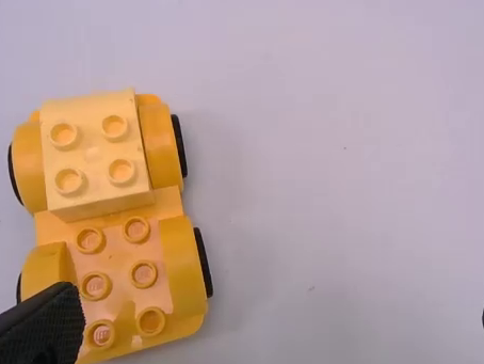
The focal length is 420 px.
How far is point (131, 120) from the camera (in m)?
0.14
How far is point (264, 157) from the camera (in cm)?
19.3
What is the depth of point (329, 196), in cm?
19.1
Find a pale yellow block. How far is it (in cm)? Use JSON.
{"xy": [92, 142], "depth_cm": 13.9}
